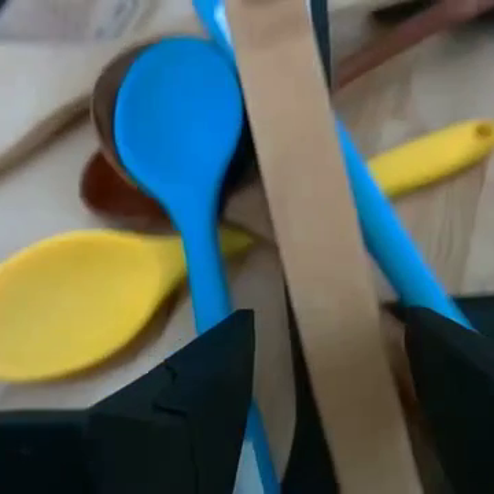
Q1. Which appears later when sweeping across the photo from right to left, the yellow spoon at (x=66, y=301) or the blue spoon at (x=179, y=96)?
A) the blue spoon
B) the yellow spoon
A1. B

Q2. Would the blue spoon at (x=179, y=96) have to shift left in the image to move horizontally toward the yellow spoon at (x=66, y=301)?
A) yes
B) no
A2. A

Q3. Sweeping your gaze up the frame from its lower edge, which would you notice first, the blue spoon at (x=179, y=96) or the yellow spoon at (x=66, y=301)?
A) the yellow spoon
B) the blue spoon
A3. A

